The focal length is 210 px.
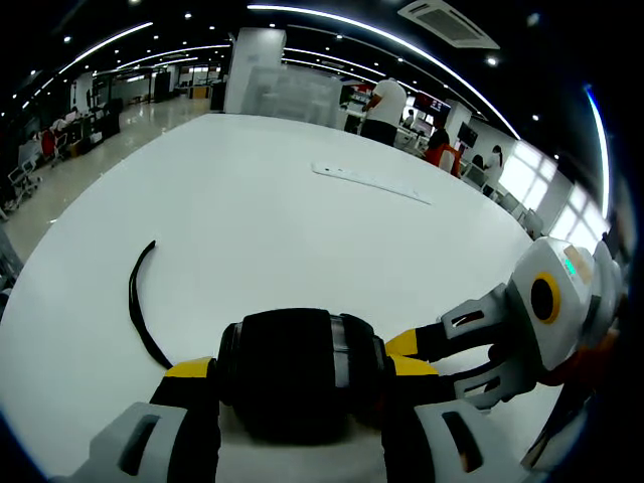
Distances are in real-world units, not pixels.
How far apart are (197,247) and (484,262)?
500 millimetres

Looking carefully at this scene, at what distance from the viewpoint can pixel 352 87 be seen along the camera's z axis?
3.94 m

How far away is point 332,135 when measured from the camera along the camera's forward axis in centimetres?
70.2

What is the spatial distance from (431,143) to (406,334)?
12.000 feet

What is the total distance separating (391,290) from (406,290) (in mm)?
21

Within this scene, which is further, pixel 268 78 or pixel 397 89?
pixel 397 89

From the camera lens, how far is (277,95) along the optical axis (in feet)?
2.65

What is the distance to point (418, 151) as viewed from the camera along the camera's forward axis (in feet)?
11.11

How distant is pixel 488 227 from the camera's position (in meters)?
0.51

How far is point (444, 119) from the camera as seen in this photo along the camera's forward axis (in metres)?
3.31

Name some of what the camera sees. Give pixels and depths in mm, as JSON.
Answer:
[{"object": "thin black strap", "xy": [136, 303], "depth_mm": 135}, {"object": "tape measure", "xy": [290, 397], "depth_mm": 62}]

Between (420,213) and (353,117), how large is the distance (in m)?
3.88

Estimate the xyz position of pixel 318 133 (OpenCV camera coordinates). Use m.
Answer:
(0.029, -0.438, 0.680)

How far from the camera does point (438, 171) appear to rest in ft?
2.72

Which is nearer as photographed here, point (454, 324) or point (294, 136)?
point (454, 324)

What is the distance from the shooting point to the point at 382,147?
79.7 centimetres

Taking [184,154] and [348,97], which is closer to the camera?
[184,154]

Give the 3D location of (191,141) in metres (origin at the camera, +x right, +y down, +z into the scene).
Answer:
(-0.297, -0.284, 0.418)
